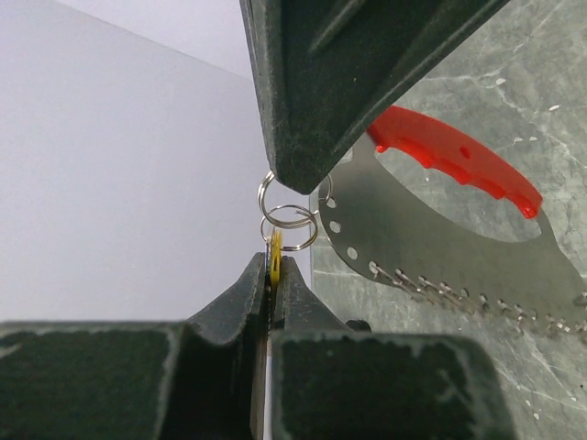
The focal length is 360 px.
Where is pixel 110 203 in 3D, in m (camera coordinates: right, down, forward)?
(-0.275, -0.029, 0.540)

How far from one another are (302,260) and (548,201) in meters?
0.434

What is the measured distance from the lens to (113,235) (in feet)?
1.736

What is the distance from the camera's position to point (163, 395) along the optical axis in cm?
3.2

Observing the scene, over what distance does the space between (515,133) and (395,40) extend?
0.355 meters

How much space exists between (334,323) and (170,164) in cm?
58.1

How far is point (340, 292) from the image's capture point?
0.573m

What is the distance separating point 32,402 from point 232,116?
2.335ft

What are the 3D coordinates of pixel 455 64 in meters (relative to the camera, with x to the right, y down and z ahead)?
(0.208, -0.202, 0.455)

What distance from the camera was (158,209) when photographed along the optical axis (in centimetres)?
57.6

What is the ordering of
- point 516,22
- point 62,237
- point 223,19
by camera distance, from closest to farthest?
point 516,22 < point 62,237 < point 223,19

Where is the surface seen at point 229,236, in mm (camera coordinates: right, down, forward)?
(-110, 25, 630)

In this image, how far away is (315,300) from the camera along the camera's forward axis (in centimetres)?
9.7

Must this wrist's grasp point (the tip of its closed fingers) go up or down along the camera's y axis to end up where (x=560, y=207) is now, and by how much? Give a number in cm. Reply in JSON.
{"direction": "up", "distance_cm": 3.2}

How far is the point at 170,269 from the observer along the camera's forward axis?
22.07 inches

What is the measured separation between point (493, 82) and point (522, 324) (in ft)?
0.862

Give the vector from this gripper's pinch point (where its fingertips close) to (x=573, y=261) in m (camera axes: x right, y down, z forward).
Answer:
(0.237, 0.015, 0.151)

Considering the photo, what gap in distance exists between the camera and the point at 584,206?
0.302m

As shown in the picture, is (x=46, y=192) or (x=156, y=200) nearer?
(x=46, y=192)

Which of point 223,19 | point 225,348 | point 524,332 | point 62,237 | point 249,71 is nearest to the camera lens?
point 225,348

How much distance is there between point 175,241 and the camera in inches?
22.73

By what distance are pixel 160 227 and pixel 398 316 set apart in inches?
14.94

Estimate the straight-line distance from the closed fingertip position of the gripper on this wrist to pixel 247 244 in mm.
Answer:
502

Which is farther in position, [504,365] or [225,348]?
[504,365]

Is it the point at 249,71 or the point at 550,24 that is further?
the point at 249,71

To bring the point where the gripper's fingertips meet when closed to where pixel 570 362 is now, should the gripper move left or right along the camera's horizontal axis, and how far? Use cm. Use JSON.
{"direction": "right", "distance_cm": 22.5}

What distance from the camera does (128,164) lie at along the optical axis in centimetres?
57.1
